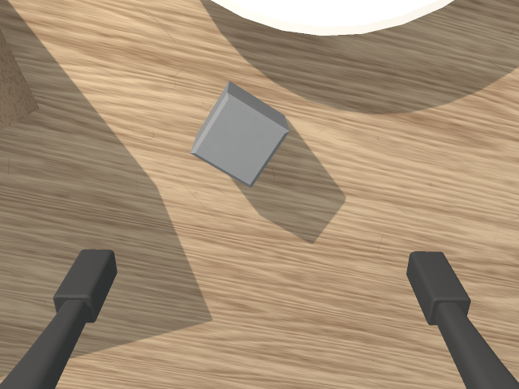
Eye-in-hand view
Are you pointing at the block at (240, 134) closely enough that the miss is under 4 centimetres?
=> Yes.
What's the left-right and up-down distance between where the gripper is pointing and the spot at (344, 296) (cm)? A rough figure will do.
=> Right by 4 centimetres and down by 8 centimetres.
what's the forward distance to the block at (240, 134) from the fingertips along the approach axis
Measure in cm. A rough figure will do.
=> 6 centimetres.
Hey, is the spot at (430, 1) within 7 centimetres of your fingertips right now?
=> No.
Say how far the tool tip is from the spot at (289, 113). Measure in cm. A rough figure will do.
=> 9 centimetres.
Give the along-axis distance from the fingertip plane to the spot at (344, 296). Measure in cm. A rough figure will do.
=> 8 centimetres.
